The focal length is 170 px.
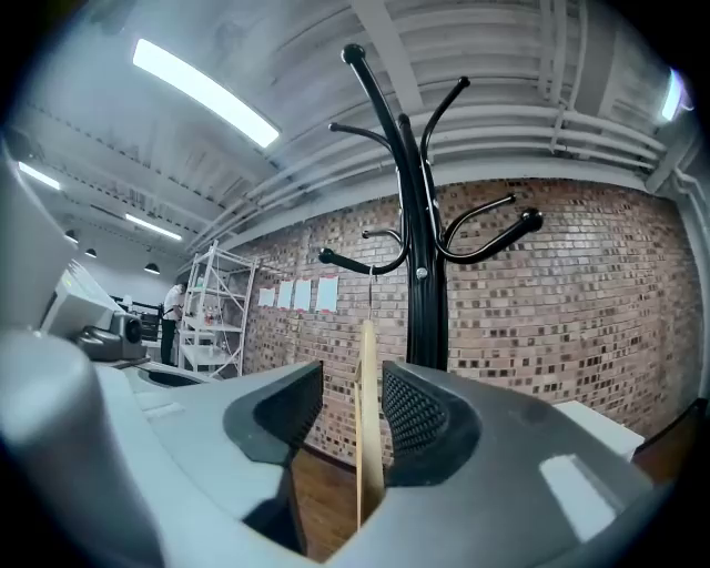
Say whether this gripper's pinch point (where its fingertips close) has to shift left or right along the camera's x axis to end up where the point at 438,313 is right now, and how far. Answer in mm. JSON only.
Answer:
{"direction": "right", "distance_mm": 103}

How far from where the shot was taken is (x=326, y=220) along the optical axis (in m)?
1.68

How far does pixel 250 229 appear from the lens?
2534mm

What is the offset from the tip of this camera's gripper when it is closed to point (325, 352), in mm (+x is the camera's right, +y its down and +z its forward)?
(-214, 532, 1201)

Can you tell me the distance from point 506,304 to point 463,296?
0.28m

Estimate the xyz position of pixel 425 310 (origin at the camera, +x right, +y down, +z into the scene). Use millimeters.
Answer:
(81, 32, 176)

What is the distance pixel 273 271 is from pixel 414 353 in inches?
78.55

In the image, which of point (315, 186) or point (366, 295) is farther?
point (315, 186)

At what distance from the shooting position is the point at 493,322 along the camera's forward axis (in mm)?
829

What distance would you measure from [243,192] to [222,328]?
6.518ft

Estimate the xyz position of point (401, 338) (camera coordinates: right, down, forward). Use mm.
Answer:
(327, 391, 1075)

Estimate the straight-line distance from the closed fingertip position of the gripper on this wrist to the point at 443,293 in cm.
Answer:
14.1

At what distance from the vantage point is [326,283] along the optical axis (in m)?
1.47

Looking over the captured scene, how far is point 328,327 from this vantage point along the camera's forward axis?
134.9 cm

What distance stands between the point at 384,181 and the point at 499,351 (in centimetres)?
165.8

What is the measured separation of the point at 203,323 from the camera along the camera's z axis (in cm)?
148.3

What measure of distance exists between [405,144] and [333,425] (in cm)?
167.5

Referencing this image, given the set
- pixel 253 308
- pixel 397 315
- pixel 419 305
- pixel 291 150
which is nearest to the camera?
pixel 419 305

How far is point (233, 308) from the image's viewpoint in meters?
2.18

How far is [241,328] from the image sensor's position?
1846mm

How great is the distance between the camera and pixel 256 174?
1523mm

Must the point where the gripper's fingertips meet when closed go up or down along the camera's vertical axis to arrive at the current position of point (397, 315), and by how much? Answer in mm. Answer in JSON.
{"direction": "down", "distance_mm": 186}

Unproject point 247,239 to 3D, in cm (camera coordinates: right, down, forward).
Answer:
(-171.7, -69.1, 246.0)

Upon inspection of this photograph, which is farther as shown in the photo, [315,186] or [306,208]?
[306,208]

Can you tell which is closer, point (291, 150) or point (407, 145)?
point (407, 145)

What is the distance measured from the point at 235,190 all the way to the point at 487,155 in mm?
3160

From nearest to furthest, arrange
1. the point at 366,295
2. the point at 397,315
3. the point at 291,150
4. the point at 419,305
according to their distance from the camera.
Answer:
the point at 419,305 < the point at 397,315 < the point at 366,295 < the point at 291,150
